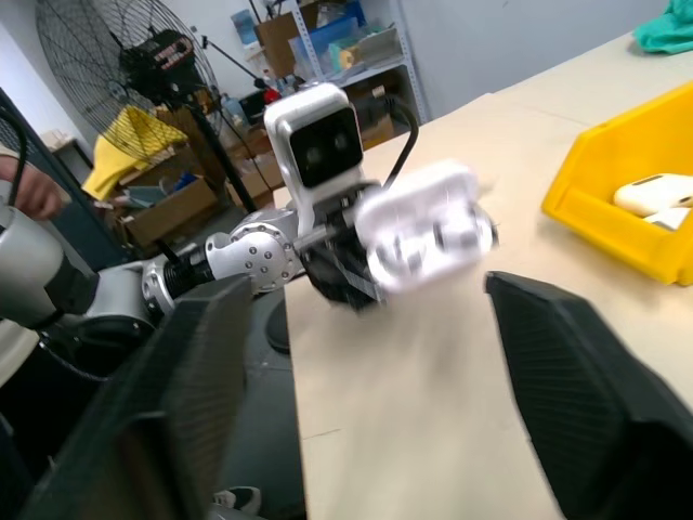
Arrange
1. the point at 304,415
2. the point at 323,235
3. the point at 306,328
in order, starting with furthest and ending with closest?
the point at 306,328 > the point at 304,415 > the point at 323,235

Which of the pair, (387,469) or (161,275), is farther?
(161,275)

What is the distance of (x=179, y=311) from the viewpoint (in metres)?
0.07

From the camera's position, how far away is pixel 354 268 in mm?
227

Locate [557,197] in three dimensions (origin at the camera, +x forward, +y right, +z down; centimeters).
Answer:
(34.1, 17.3, -5.0)

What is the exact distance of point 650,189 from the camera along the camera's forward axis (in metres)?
0.33

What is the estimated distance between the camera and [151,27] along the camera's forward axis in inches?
40.73

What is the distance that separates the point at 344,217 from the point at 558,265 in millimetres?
193

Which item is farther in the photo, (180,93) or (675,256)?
(180,93)

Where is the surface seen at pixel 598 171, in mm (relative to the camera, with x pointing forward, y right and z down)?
(339, 205, -71)

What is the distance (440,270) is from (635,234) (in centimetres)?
19.5

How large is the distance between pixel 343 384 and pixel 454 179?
202 mm

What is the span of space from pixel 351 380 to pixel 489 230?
0.619ft

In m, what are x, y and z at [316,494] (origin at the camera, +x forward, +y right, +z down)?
(0.256, -0.015, 0.141)

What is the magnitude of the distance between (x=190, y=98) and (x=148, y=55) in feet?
0.46

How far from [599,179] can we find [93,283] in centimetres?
40.9

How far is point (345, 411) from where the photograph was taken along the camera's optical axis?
0.982 feet

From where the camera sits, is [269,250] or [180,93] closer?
[269,250]

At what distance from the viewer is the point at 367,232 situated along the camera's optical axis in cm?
16.7

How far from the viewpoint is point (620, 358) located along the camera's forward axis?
6.4cm

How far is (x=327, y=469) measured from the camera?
0.876 feet

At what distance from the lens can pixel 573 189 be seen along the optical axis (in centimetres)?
33.7

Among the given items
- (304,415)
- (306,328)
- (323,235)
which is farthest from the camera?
(306,328)
